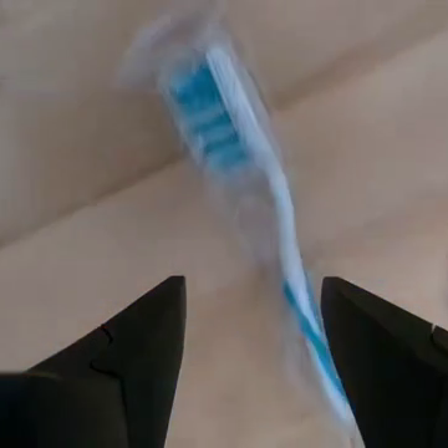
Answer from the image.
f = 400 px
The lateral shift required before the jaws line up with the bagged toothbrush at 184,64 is 1.9 cm to the left.
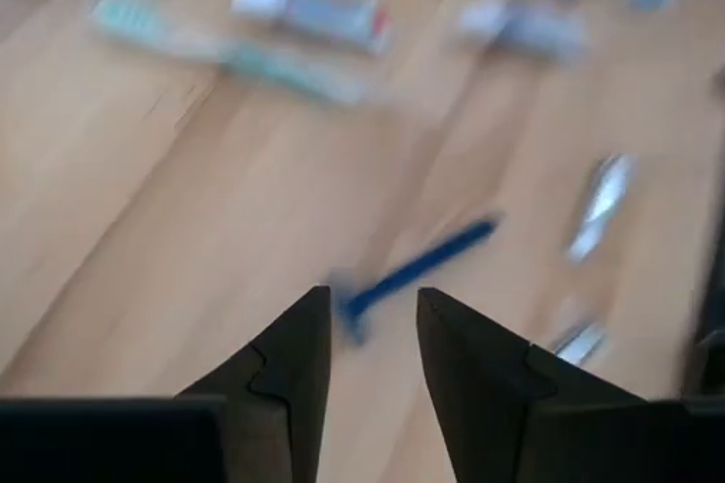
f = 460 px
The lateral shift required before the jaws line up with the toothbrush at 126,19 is 13.0 cm to the left.
